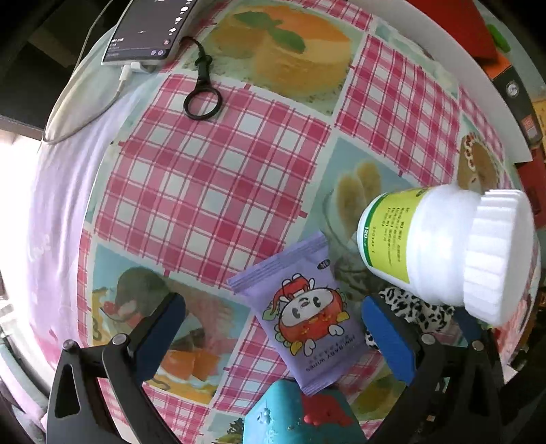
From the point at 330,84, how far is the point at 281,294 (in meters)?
0.21

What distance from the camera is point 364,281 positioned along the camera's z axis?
0.19 metres

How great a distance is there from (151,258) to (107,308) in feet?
0.29

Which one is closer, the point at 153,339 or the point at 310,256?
the point at 153,339

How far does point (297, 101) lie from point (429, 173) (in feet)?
0.57

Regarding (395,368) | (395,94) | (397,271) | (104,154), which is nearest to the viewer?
(395,368)

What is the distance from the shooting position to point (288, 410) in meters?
0.15

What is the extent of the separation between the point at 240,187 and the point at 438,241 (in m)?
0.15

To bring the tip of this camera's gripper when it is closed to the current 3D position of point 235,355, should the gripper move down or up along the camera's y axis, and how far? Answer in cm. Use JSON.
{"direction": "down", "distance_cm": 8.7}

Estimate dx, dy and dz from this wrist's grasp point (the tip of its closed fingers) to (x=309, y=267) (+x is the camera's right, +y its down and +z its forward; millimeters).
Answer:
(33, -6, 48)

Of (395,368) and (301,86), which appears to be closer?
(395,368)

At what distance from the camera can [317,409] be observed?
0.509 ft

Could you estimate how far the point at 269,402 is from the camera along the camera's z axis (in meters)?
0.17

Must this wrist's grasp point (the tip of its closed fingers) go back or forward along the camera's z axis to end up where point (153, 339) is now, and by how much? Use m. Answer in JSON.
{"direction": "back", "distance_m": 0.058}

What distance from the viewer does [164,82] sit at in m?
0.15

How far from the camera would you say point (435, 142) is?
0.19m

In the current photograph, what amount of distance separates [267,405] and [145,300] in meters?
0.16

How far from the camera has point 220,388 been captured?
18.9 centimetres

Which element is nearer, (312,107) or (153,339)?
(153,339)

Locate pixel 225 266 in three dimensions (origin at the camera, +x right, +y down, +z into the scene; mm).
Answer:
(-39, 27, 174)

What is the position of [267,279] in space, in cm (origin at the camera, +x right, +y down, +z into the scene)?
(-0.4, 3.8, 17.4)

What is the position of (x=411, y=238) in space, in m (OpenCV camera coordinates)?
(0.083, 0.002, 0.105)

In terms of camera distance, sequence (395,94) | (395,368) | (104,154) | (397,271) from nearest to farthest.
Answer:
(395,368), (397,271), (104,154), (395,94)

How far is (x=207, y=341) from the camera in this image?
0.589ft

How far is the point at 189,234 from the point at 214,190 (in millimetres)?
42

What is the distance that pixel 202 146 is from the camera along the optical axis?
16.1 centimetres

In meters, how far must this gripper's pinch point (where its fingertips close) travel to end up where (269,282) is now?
0.04
